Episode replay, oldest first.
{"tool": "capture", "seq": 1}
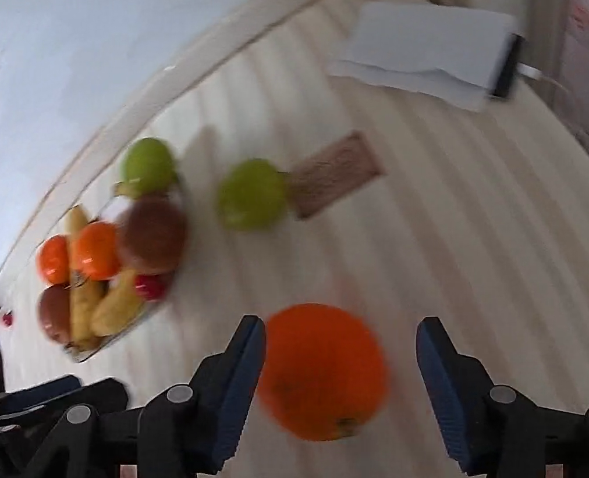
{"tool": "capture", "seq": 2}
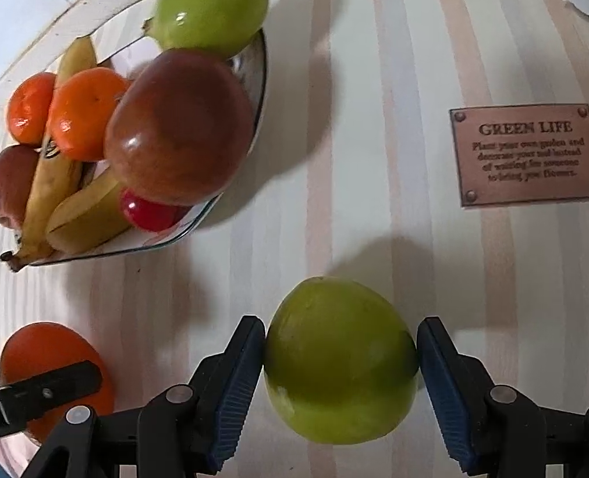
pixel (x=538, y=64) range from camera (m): 0.134
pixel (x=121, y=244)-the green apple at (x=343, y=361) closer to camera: green apple at (x=343, y=361)
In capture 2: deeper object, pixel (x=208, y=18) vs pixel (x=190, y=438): pixel (x=208, y=18)
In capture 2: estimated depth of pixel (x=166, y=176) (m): 0.123
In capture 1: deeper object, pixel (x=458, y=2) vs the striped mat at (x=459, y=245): pixel (x=458, y=2)
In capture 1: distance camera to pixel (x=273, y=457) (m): 0.236
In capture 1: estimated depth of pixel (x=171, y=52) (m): 0.377
